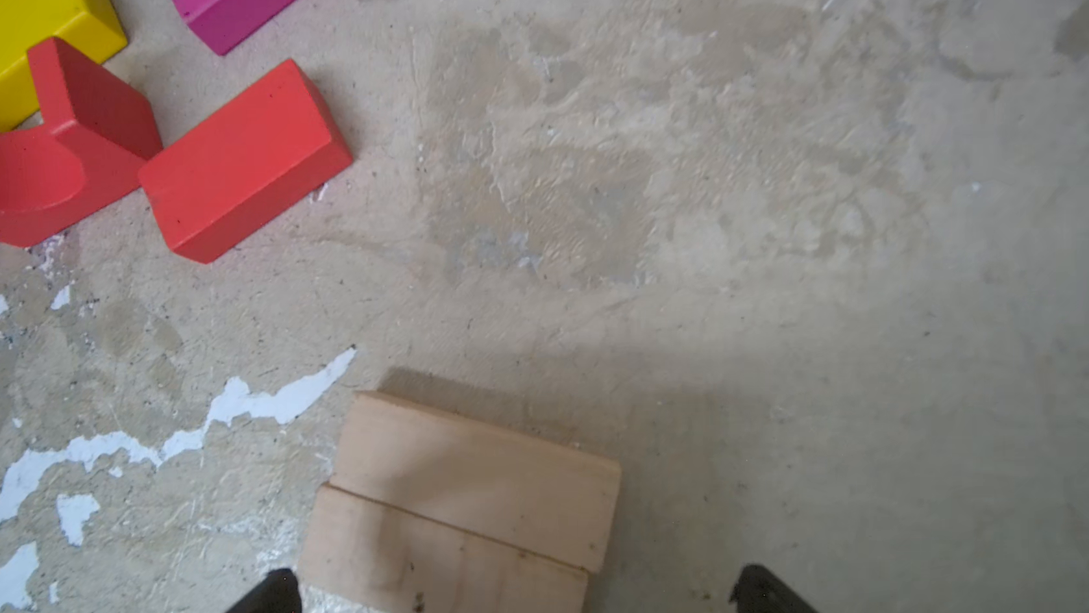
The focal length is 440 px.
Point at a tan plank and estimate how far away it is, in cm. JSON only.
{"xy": [483, 592], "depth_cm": 11.0}
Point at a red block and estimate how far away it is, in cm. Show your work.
Pixel: (267, 148)
Opposite edges: (160, 228), (326, 106)
Size in pixels = √((326 - 160)² + (228 - 106)²) = 206 px
Physical size ≈ 6.2 cm
Depth = focal length · physical size / size in pixels = 440 · 6.2 / 206 = 13.2 cm
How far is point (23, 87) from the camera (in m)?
0.158
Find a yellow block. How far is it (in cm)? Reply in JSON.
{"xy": [55, 2], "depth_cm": 15.2}
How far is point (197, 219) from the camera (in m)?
0.134
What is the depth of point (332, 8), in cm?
15.2
